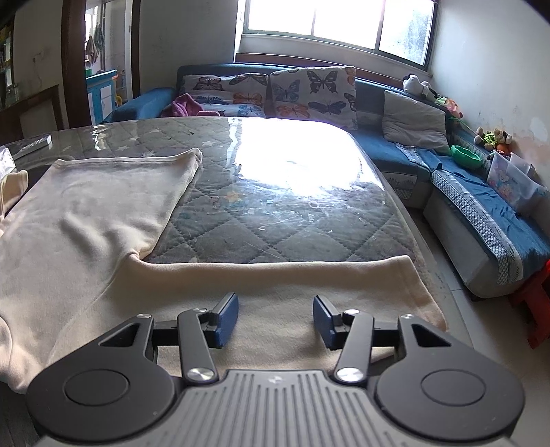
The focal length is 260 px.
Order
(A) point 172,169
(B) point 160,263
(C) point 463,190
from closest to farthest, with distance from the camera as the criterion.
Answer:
(B) point 160,263, (A) point 172,169, (C) point 463,190

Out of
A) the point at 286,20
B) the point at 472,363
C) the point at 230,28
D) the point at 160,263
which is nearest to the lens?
the point at 472,363

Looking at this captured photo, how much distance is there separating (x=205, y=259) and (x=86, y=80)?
2.772 metres

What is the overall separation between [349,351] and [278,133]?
439 mm

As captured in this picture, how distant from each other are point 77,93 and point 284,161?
2557mm

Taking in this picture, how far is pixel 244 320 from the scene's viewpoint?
0.162 meters

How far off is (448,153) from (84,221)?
2.094 metres

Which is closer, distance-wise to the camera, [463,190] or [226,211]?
[226,211]

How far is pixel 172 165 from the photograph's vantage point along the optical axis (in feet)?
1.018

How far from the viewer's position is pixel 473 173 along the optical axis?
4.462 ft

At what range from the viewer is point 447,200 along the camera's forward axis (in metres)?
1.202

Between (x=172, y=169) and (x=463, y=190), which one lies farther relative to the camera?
(x=463, y=190)

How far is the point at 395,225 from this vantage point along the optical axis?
265 millimetres

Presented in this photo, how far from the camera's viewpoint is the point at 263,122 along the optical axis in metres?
0.488

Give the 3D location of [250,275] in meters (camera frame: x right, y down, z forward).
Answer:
(-0.018, 0.027, 0.186)

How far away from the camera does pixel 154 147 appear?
36.7 cm

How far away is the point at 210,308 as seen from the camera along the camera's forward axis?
0.165 m

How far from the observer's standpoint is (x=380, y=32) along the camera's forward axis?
1859 millimetres

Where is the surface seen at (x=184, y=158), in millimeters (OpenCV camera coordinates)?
(-118, -105, 311)

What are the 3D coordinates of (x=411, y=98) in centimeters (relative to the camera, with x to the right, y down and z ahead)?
(106.8, -108.9, 157.8)

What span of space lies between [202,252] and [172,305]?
0.189 ft

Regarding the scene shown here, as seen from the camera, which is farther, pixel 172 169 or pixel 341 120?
pixel 341 120

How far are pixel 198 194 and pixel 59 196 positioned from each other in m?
0.199
